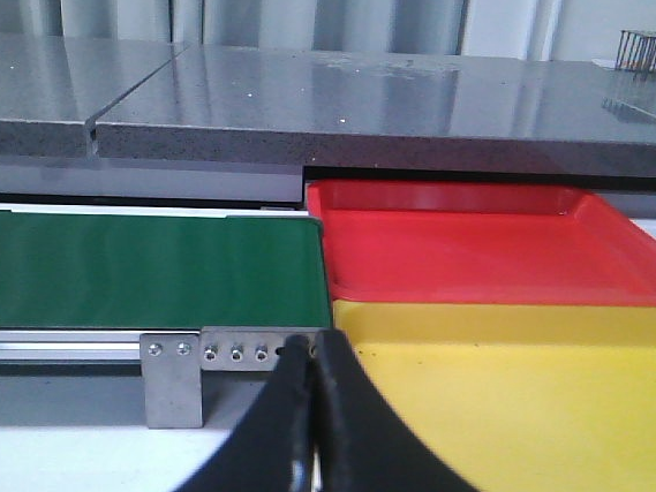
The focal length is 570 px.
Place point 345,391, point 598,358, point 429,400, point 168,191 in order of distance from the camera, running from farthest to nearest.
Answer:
point 168,191, point 598,358, point 429,400, point 345,391

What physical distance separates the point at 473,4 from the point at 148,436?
3.473 ft

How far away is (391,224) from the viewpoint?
2.031 ft

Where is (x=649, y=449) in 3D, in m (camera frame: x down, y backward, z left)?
(0.121, -0.351, -0.191)

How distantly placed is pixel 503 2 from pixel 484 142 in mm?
666

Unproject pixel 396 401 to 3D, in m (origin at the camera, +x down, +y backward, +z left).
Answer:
(0.101, -0.376, -0.044)

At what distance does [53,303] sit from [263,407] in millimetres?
294

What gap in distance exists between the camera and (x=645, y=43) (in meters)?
1.031

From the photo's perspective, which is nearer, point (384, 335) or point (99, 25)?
point (384, 335)

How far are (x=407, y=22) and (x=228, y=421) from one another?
1.017 metres

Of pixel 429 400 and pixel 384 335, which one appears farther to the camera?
pixel 384 335

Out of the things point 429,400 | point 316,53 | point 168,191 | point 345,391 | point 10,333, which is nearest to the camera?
point 345,391

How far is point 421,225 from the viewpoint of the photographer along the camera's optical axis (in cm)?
61.9

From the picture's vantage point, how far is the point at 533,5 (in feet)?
3.685

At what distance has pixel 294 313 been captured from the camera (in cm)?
34.1

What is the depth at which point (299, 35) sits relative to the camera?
1.133m

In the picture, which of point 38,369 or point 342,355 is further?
point 38,369

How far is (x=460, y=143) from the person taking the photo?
0.604m

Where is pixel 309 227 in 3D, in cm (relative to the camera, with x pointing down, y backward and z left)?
(-1.5, -44.7, 1.5)

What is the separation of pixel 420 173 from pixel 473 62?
54.3cm

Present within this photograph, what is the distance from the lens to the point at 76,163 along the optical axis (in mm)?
609

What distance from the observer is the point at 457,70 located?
98.8 centimetres

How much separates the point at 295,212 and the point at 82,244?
270mm
